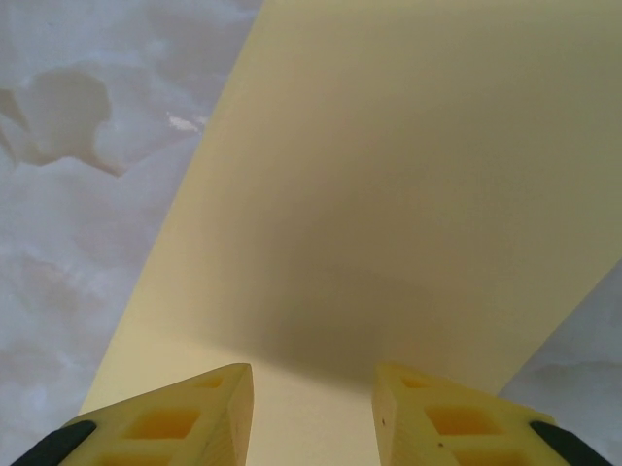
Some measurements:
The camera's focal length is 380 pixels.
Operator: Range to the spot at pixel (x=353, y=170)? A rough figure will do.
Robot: ~0.09 m
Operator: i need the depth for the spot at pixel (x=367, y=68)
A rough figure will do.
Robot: ~0.08 m
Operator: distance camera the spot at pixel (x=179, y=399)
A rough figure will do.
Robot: ~0.07 m
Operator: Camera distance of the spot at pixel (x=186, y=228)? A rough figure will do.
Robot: ~0.10 m
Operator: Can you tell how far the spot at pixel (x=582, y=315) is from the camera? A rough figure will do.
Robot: ~0.09 m
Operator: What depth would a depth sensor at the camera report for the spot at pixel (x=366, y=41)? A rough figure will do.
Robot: ~0.08 m
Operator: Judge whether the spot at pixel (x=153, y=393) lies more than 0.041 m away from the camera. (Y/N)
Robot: Y
